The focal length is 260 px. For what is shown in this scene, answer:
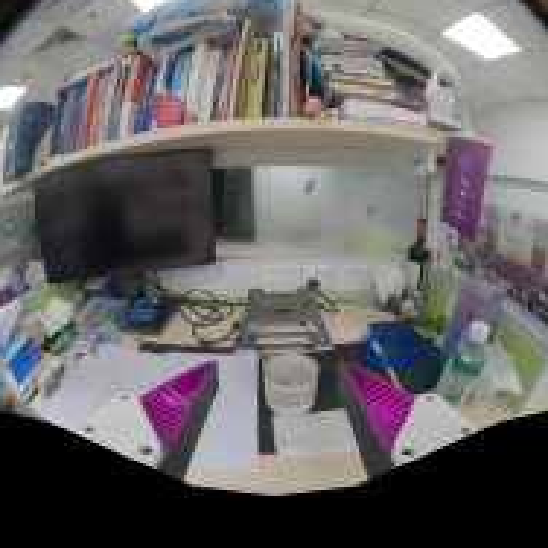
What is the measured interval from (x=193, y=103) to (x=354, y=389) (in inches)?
21.41

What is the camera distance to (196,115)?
0.431 meters

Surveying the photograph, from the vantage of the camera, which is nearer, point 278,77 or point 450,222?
point 278,77

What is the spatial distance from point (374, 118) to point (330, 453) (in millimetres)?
582

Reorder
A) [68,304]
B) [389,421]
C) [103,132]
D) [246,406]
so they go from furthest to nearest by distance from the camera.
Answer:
[68,304]
[103,132]
[246,406]
[389,421]

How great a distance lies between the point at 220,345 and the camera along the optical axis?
590 millimetres

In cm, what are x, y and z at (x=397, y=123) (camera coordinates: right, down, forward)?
(24.6, -29.4, 39.5)

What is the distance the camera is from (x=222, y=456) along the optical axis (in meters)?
0.302

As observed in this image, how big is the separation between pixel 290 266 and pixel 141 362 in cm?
47.5

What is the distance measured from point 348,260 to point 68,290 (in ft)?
2.971

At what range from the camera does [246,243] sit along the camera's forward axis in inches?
29.64

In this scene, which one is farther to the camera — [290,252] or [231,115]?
[290,252]

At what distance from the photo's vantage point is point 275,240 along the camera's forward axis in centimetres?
74.8

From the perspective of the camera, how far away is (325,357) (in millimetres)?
537

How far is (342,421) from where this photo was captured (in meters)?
0.364

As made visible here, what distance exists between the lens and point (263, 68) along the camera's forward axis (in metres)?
0.407

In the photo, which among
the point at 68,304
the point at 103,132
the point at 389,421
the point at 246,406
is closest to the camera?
the point at 389,421

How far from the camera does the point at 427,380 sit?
42.3 centimetres

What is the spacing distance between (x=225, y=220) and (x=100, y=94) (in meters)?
0.536

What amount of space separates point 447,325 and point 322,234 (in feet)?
1.427

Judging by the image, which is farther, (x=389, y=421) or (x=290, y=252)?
(x=290, y=252)

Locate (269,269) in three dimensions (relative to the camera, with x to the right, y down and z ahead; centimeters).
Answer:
(-1.3, -1.3, 73.8)

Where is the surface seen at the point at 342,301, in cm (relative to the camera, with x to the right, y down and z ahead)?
(21.0, 8.6, 76.1)
